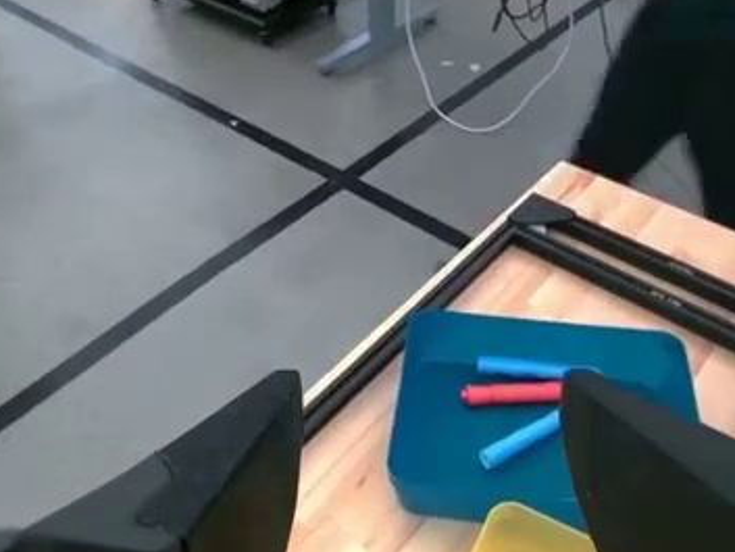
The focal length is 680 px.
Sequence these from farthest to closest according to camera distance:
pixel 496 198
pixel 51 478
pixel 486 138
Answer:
1. pixel 486 138
2. pixel 496 198
3. pixel 51 478

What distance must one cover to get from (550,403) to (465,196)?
1694mm

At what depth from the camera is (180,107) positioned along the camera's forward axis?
2729 mm

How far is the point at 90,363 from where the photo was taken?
181.2cm

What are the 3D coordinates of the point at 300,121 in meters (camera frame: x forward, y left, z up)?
(2.639, 0.259, 0.599)

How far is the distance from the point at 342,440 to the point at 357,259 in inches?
57.54

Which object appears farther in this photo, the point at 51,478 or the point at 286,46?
the point at 286,46

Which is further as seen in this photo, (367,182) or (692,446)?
(367,182)

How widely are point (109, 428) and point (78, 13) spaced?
99.17 inches

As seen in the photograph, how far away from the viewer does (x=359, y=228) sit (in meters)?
2.181

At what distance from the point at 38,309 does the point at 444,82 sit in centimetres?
178.2

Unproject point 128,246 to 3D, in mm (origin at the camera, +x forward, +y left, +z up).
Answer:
(2141, 757, 92)

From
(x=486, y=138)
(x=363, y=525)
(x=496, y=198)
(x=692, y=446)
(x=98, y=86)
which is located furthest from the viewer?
(x=98, y=86)

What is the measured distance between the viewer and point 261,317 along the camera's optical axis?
1.914 meters

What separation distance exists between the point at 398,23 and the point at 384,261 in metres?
1.451

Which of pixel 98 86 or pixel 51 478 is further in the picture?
pixel 98 86

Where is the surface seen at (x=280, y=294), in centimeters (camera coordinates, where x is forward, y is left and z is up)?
(198.1, 25.6, -5.5)

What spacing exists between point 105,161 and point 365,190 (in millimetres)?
973

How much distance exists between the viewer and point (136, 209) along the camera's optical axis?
2278 millimetres

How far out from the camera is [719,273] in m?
0.759

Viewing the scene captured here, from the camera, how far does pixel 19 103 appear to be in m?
2.772

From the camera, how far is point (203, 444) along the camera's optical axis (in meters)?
0.078

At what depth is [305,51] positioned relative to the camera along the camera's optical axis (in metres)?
3.040
